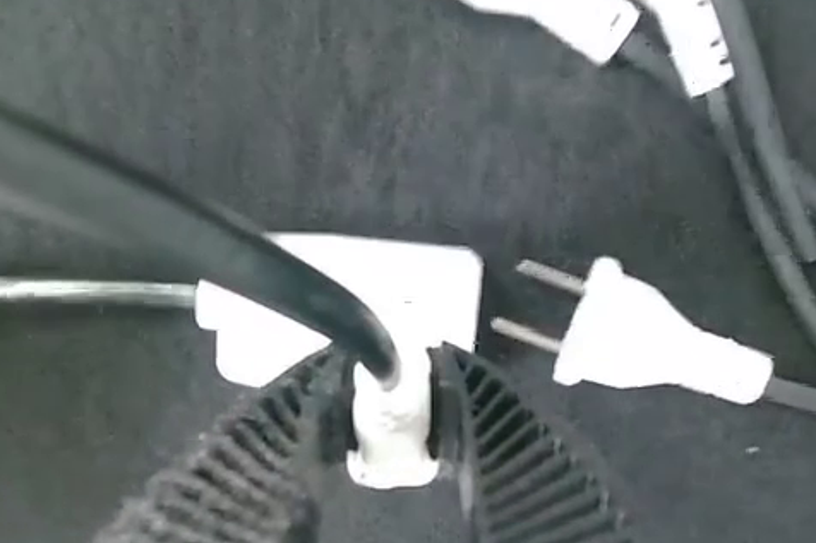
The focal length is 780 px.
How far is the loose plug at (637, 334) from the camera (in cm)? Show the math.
Physical size: about 2.1 cm
Opposite edges: (607, 385), (663, 294)
Size in pixels = sqrt((663 - 607)^2 + (385 - 294)^2) = 107 px
Depth = focal length * physical size / size in pixels = 780 * 2.1 / 107 = 15.3 cm
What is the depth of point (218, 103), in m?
0.157
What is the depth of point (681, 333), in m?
0.151
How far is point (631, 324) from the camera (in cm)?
15.1
